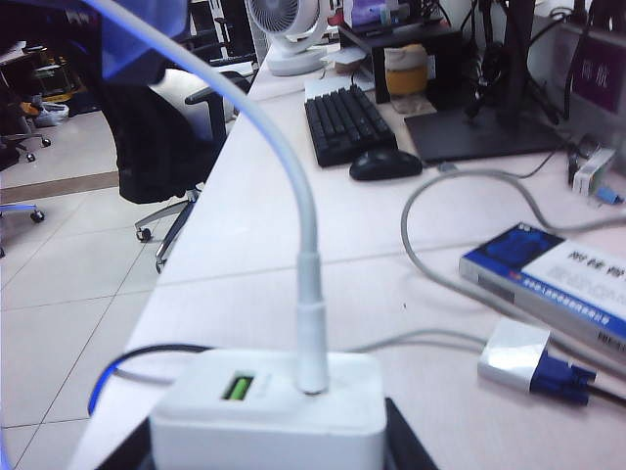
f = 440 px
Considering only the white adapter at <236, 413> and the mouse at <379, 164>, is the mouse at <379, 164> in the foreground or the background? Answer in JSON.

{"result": "the background"}

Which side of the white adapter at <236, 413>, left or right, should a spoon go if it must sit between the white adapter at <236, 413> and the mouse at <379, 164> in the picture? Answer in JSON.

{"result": "right"}

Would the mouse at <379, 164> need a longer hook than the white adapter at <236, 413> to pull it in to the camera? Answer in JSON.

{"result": "yes"}

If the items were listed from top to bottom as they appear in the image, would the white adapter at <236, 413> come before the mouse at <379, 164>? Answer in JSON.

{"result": "no"}

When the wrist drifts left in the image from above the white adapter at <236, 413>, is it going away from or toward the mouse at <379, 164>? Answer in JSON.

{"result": "away from"}

